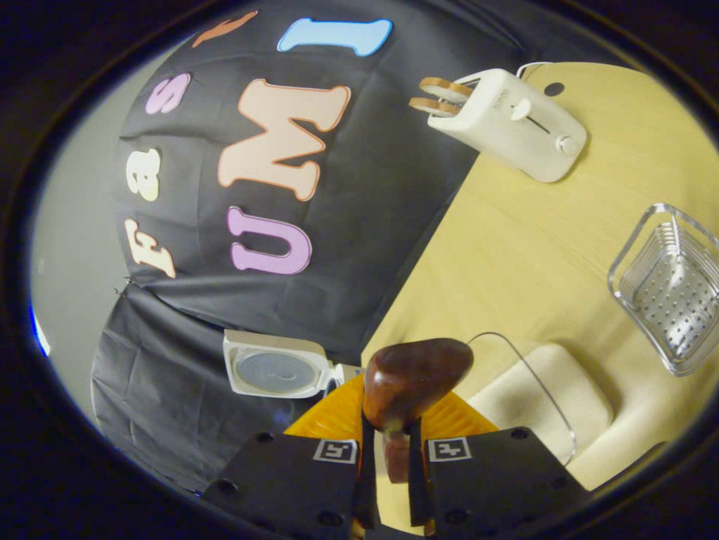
what depth is the wooden spoon at <416, 379> at
In inches, please. Leave out the unit.
2.6
what is distance of pixel <271, 300> to the camera
In inches, please. Leave out the unit.
33.1
whats closer to the camera pixel <450, 373> or pixel <280, 220>
pixel <450, 373>
Find the depth of pixel <355, 313>. In inches, please. Leave out the unit.
33.4
What's the camera's distance to pixel <384, 164>, in inches? Leave out the unit.
21.2
